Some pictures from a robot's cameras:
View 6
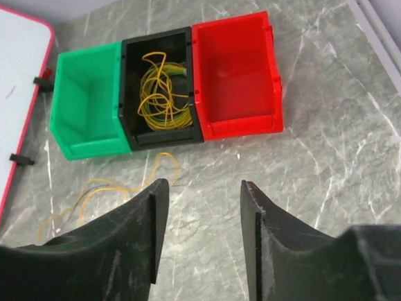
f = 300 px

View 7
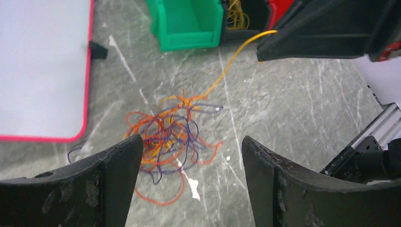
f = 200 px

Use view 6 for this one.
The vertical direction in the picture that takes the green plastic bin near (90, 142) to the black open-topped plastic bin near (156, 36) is up.
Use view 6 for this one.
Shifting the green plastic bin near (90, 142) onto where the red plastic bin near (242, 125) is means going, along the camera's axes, 24.4 cm to the right, 2.4 cm up and 4.2 cm back.
